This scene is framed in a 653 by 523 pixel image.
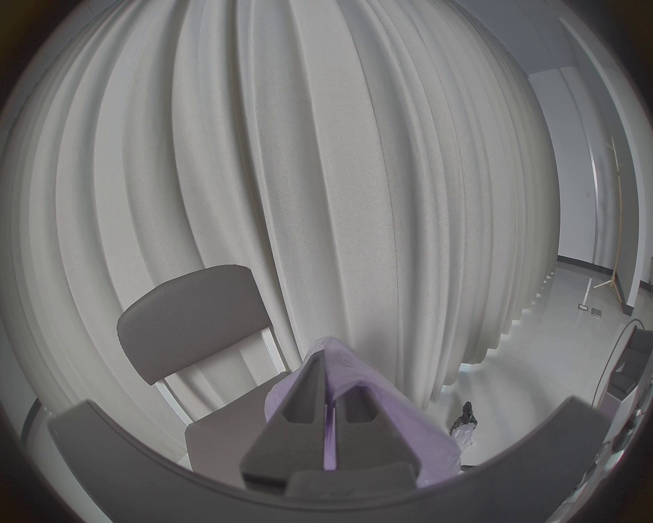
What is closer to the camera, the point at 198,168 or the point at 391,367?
the point at 198,168

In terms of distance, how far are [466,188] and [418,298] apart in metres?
0.395

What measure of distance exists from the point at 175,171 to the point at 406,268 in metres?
0.673

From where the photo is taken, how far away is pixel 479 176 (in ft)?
1.488

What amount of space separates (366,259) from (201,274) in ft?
1.316

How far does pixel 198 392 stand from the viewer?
1.330ft

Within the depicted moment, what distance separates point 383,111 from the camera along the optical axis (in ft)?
1.137

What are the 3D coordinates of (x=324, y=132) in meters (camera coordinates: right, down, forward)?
(-0.002, -0.296, 0.346)

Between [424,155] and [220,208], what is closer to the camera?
[424,155]

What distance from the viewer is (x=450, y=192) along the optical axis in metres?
0.410

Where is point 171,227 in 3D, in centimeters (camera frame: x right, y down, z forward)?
(-38.3, -8.6, 34.7)

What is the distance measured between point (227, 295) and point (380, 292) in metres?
0.372

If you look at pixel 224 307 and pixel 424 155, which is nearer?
pixel 424 155

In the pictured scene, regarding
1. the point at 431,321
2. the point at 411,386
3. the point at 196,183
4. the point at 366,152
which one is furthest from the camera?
the point at 411,386

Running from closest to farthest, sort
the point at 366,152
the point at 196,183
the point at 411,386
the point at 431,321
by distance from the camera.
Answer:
1. the point at 366,152
2. the point at 196,183
3. the point at 431,321
4. the point at 411,386

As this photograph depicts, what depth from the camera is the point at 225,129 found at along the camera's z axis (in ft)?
0.967

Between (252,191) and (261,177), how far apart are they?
0.082m

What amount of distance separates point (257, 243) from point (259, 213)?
6.8 cm

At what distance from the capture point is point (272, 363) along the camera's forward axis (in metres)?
0.563

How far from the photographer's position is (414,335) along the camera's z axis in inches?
19.28

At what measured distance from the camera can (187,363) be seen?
0.326m

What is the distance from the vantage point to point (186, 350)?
325mm

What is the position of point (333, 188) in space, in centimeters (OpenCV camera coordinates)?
(1.9, -16.8, 38.0)
